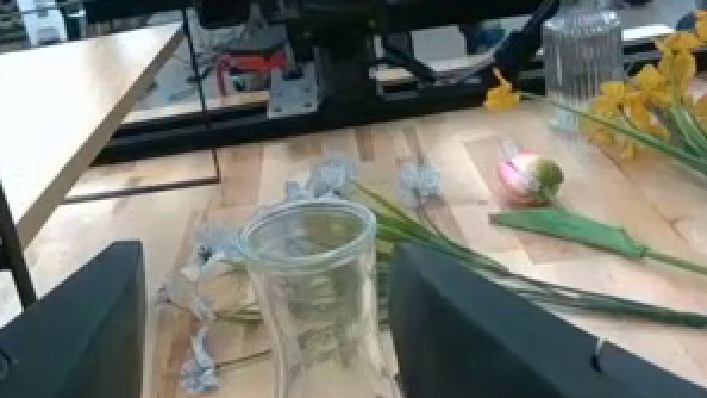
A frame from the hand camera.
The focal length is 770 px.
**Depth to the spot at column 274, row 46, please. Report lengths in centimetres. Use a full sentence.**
The depth of the spot at column 274, row 46 is 78.4 cm.

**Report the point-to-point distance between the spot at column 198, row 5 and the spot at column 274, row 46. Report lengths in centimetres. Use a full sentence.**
As the crow flies, the spot at column 198, row 5 to the spot at column 274, row 46 is 19.2 cm.

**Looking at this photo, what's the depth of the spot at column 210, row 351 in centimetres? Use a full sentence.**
The scene depth at the spot at column 210, row 351 is 44.6 cm.

